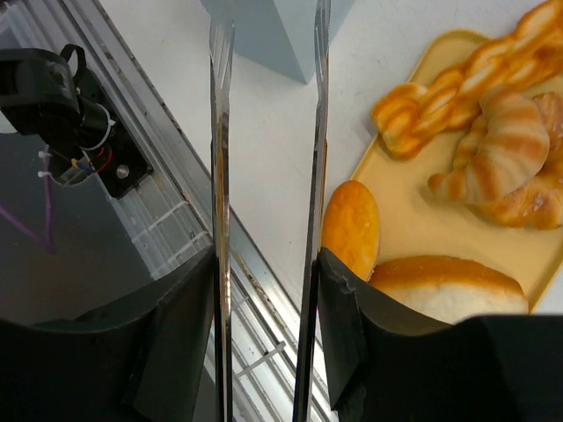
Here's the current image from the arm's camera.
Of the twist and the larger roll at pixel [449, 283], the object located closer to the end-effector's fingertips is the larger roll.
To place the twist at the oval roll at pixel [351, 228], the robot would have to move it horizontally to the left in the image.
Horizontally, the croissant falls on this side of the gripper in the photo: right
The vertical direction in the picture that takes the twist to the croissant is down.
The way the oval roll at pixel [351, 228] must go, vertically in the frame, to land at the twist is up.
